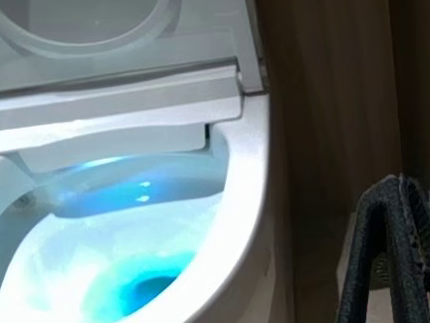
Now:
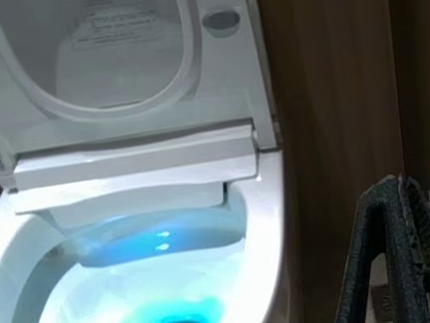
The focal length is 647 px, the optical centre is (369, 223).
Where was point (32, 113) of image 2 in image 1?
[1, 47]
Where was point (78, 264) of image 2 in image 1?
[51, 215]
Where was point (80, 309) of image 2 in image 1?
[52, 261]
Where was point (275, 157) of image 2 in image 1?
[261, 101]
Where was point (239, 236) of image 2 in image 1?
[221, 184]
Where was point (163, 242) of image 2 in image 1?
[143, 193]
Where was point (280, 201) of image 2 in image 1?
[264, 146]
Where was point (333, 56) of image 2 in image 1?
[326, 6]
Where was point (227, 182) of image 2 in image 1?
[209, 124]
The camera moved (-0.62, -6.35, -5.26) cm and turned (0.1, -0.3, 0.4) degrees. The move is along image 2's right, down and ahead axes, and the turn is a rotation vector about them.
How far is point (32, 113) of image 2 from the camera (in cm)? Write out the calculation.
Same point in image 1: (1, 47)
Lens distortion: small
With the camera's turn undone = (1, 47) rotated by (-0.1, 0.3, -0.4) degrees = (4, 51)
Shift in y = 51 - 113 = -62 px
Pixels from centre = 51 - 223 = -172 px
Depth = (focal length · move down - pixels from centre · move ahead) / shift = (647 · (-6.35) - (-172) · (-5.26)) / (-62) = (-4108.45 - 904.72) / (-62) = -5013.17 / (-62) = 80.9 cm
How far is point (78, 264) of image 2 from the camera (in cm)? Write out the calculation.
Same point in image 1: (51, 215)
Lens distortion: small
With the camera's turn undone = (51, 215) rotated by (-0.1, 0.3, -0.4) degrees = (55, 218)
Shift in y = 218 - 264 = -46 px
Pixels from centre = 218 - 223 = -5 px
Depth = (focal length · move down - pixels from centre · move ahead) / shift = (647 · (-6.35) - (-5) · (-5.26)) / (-46) = (-4108.45 - 26.3) / (-46) = -4134.75 / (-46) = 89.9 cm
